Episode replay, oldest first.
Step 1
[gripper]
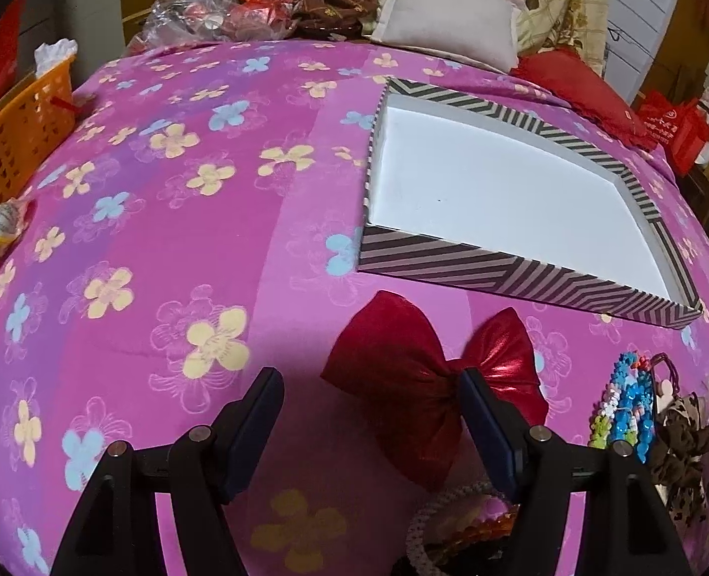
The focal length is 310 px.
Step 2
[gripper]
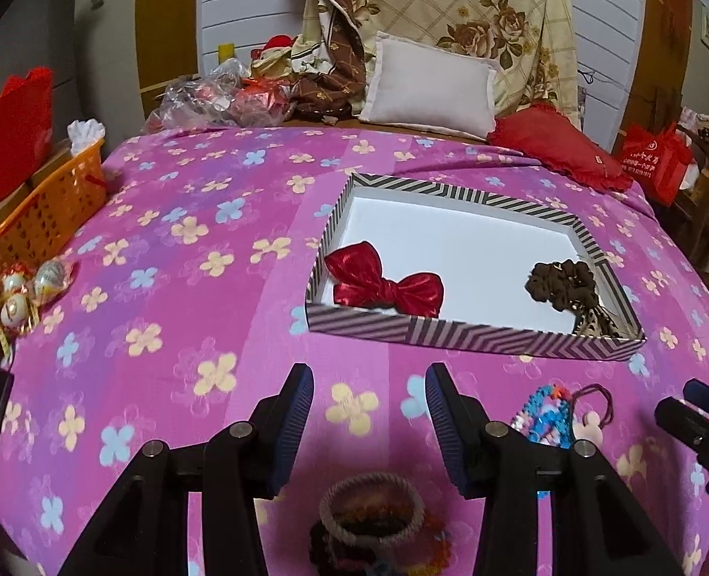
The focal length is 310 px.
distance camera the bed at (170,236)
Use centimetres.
31.9 cm
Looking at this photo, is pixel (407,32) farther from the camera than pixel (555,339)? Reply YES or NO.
YES
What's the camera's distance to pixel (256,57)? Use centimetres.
84.7 cm
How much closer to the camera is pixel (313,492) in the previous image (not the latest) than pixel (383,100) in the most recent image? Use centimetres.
66.1 cm
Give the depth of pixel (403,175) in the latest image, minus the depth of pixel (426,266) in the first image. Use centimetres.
29.4 cm
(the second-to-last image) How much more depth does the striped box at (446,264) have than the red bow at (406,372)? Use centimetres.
3.3 cm
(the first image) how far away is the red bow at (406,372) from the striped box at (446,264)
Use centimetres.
6.2 cm
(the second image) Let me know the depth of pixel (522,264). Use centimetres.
31.5 cm
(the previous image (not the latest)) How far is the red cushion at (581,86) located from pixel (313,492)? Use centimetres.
85.8 cm
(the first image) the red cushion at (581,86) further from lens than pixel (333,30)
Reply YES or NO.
NO
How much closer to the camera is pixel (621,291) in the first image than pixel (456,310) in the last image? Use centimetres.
12.6 cm
